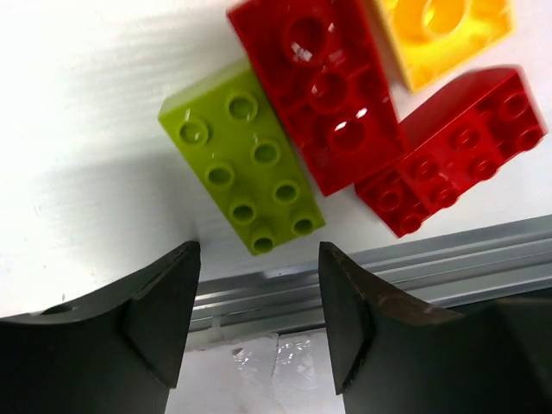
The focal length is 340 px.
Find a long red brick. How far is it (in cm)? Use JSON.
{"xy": [323, 90], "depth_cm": 9.8}
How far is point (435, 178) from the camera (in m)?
0.123
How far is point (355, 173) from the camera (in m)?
0.114
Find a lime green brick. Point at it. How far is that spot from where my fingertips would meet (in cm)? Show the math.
Where the fingertips would meet: at (257, 248), depth ~ 14.9 cm
Lime green brick: at (241, 159), depth ~ 11.0 cm
Ahead = object depth - fingertip depth = 11.0 - 14.9 = -3.9 cm
Right of the fingertips ~ -0.4 cm
Down from the fingertips ~ -3.3 cm
Total distance = sqrt(ahead**2 + right**2 + down**2) = sqrt((-3.9)**2 + (-0.4)**2 + (-3.3)**2) = 5.1 cm
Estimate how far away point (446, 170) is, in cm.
12.2
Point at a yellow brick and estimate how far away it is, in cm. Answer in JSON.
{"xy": [440, 34], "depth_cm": 9.2}
